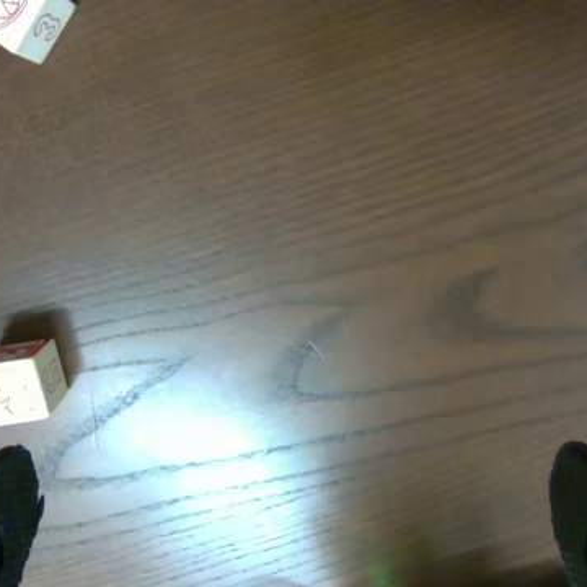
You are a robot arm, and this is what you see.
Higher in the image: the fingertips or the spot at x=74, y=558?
The fingertips are higher in the image.
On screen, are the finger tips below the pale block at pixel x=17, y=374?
Yes.
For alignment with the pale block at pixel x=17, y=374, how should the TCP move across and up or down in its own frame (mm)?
Shift 121 millimeters left and 61 millimeters down.
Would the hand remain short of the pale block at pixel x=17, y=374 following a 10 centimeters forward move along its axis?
yes
